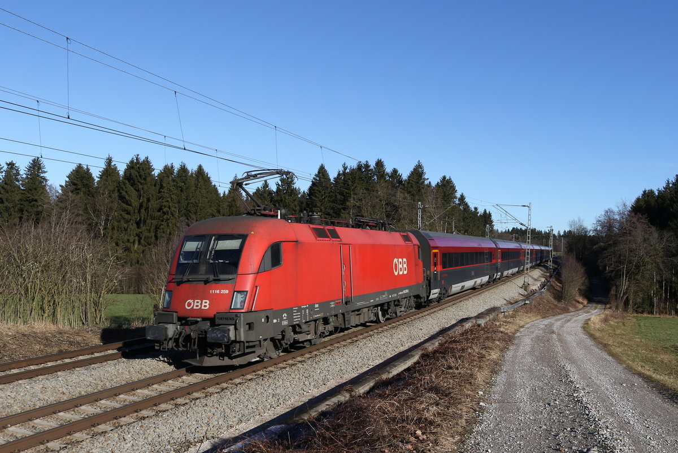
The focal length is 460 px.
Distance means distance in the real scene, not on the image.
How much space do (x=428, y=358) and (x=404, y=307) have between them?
7.62 meters

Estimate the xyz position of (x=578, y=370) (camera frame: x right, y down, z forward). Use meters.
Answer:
(5.81, 3.49, 11.24)

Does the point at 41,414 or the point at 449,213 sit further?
the point at 449,213

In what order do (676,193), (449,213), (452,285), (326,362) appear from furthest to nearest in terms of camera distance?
(449,213) → (676,193) → (452,285) → (326,362)

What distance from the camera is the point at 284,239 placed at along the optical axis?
10953 mm

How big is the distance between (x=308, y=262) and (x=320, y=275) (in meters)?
0.67

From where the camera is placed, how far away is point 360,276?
14648 millimetres

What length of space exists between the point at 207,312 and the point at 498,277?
112 ft

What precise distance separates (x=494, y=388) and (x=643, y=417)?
2.51 metres

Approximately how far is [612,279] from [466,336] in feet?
164

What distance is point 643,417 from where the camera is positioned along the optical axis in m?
7.68

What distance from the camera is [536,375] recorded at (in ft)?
34.4

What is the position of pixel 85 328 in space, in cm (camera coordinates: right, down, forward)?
(-773, 311, 1409)

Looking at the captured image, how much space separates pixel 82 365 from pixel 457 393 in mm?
7946

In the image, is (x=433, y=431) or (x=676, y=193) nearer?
(x=433, y=431)

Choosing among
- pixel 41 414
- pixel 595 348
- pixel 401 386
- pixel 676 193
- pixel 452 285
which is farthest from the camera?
pixel 676 193

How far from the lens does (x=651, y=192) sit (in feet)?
240

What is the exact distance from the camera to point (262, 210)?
1226 centimetres

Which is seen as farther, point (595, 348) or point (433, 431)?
point (595, 348)

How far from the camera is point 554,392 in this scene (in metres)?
9.06

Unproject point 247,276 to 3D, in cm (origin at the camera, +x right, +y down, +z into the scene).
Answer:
(-194, 105, 980)

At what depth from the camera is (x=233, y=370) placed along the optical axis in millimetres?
10477

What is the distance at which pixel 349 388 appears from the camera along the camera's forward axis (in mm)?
8664
